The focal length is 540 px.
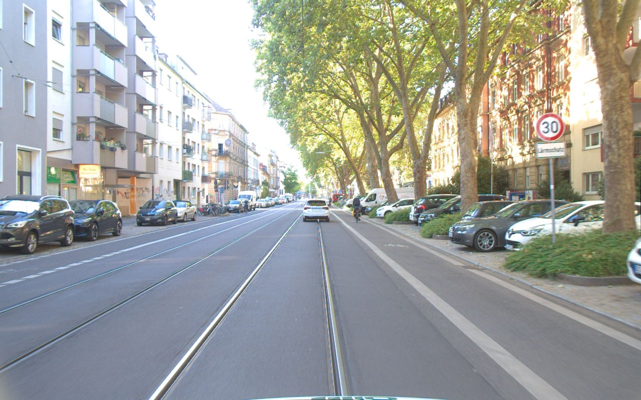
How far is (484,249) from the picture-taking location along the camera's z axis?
52.9 feet

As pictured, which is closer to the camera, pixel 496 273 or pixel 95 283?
pixel 95 283

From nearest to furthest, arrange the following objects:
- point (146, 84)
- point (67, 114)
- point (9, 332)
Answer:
point (9, 332)
point (67, 114)
point (146, 84)

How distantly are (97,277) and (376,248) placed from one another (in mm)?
8562

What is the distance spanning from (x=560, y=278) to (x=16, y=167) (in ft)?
84.4

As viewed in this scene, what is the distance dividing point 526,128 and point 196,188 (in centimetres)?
4083

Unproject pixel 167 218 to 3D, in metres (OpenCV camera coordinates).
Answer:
(-9.47, 1.24, 32.22)

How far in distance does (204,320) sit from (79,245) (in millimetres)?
14061

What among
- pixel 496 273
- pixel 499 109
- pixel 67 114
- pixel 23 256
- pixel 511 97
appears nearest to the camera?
pixel 496 273

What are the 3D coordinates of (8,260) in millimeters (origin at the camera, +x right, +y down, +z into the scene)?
(-8666, 1665, 14714)

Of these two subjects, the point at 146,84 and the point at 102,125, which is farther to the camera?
the point at 146,84

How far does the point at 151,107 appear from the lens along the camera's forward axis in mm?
49261

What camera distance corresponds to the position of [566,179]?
33668 mm

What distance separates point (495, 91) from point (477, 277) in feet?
144

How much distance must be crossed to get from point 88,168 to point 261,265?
1022 inches

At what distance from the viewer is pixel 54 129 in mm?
30953

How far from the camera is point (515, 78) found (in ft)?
149

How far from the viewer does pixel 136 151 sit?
4068 centimetres

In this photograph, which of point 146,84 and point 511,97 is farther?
point 511,97

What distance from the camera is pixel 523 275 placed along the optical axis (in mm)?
11066

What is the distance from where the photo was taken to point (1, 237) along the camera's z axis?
15.6 meters

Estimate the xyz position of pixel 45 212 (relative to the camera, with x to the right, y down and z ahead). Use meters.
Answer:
(-8.84, 0.47, 17.02)

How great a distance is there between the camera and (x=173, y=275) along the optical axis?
34.3ft
